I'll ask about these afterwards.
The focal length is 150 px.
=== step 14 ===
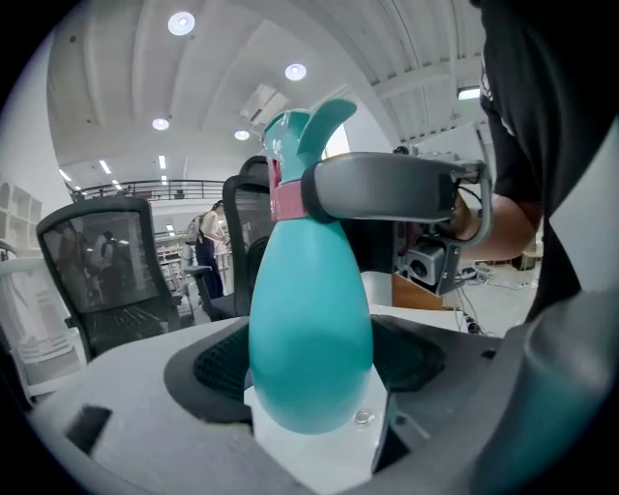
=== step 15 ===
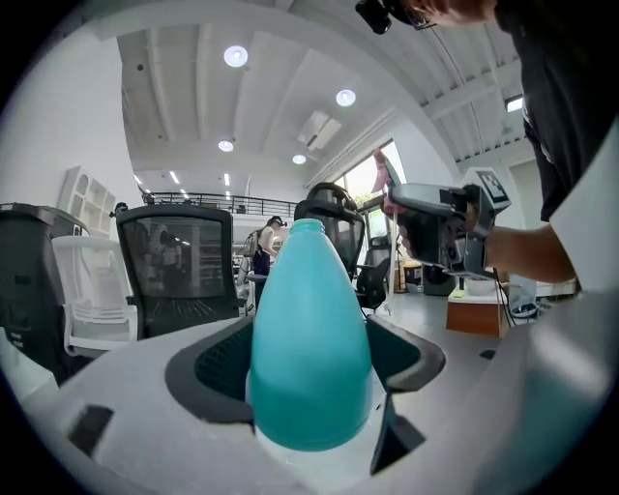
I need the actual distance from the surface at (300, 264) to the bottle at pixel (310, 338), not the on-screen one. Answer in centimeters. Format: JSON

{"result_cm": 4.6}

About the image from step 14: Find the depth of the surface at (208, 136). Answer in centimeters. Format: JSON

{"result_cm": 398.0}

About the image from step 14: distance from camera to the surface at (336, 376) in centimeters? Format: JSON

{"result_cm": 6.8}

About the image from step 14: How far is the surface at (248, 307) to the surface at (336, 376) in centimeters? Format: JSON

{"result_cm": 56.4}

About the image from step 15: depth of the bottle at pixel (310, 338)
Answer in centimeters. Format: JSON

{"result_cm": 7.2}

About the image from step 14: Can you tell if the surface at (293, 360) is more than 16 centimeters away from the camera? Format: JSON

{"result": false}

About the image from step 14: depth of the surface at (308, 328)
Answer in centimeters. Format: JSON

{"result_cm": 7.1}

